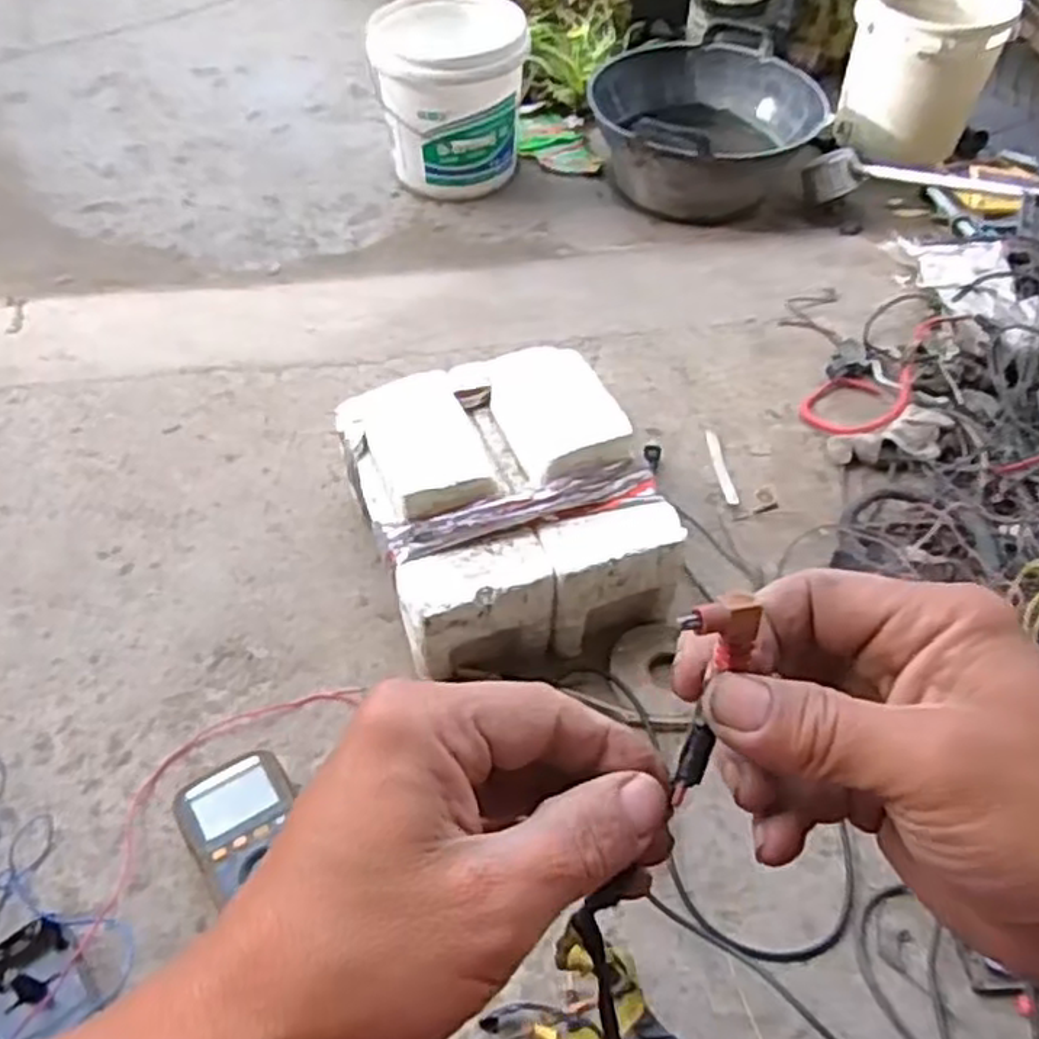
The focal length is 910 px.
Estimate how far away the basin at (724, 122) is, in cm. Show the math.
Endpoints: (589, 111), (832, 111)
Actual size ≈ 39.9 cm
Size in pixels = 832 - 589 = 243 px
Distance = focal length × actual size / size in pixels = 910 × 39.9 / 243 = 149.4 cm
